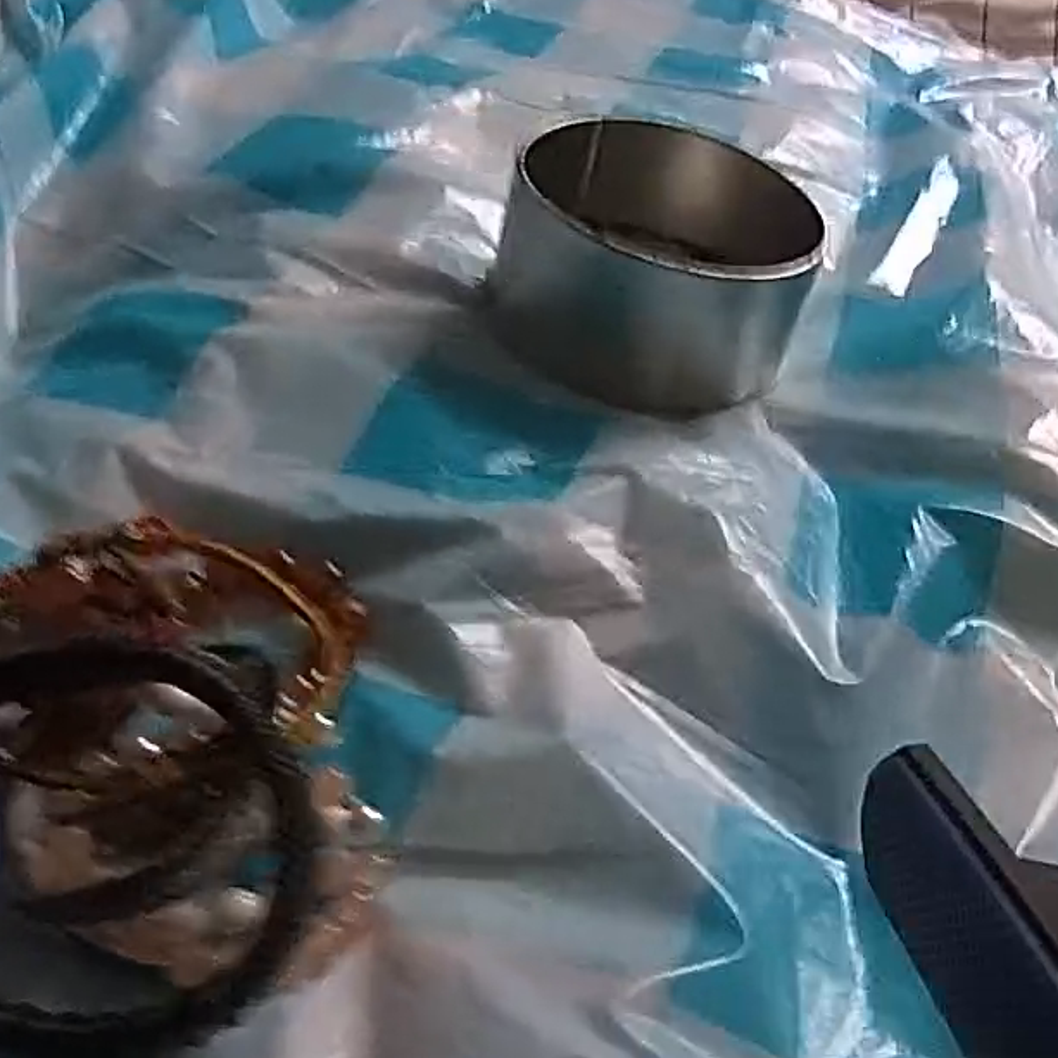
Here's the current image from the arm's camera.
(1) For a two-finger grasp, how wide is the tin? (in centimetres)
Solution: 9.0 cm.
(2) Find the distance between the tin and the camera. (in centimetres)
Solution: 27.4 cm.
